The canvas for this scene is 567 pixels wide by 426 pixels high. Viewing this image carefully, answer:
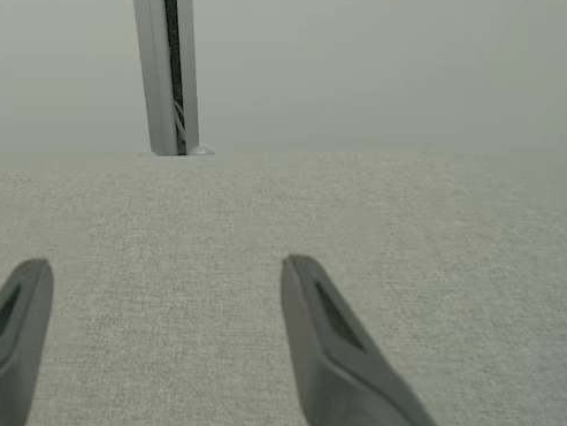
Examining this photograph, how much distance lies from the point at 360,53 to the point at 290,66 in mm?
82

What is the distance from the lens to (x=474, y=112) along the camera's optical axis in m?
0.761

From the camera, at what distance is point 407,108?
0.751 metres

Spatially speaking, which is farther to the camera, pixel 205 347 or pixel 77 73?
pixel 77 73

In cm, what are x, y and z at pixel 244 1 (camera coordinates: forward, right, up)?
(66.5, -4.7, 24.5)

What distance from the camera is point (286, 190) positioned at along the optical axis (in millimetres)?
387

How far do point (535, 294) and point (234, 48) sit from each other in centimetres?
49.2

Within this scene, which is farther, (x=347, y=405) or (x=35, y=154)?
(x=35, y=154)

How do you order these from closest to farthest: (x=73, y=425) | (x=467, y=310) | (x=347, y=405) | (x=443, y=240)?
(x=347, y=405) → (x=73, y=425) → (x=467, y=310) → (x=443, y=240)

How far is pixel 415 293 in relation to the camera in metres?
0.292

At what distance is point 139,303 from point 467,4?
0.574 metres

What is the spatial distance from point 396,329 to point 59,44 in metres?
0.562

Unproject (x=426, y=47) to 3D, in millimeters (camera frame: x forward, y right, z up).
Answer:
(713, 160, 192)

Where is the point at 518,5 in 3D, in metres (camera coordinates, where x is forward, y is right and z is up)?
(0.699, 0.254, 0.231)

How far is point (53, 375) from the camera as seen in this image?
22.5 cm

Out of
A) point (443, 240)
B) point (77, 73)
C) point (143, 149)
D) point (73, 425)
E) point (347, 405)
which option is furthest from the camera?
point (143, 149)

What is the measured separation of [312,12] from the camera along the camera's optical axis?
2.226 feet

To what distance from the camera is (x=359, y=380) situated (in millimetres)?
82

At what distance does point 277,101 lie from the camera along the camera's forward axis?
73.1 centimetres

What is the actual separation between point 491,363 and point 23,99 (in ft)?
2.055

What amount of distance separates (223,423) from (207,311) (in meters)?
0.064

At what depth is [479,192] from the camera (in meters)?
0.395

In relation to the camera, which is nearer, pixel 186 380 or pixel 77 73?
pixel 186 380
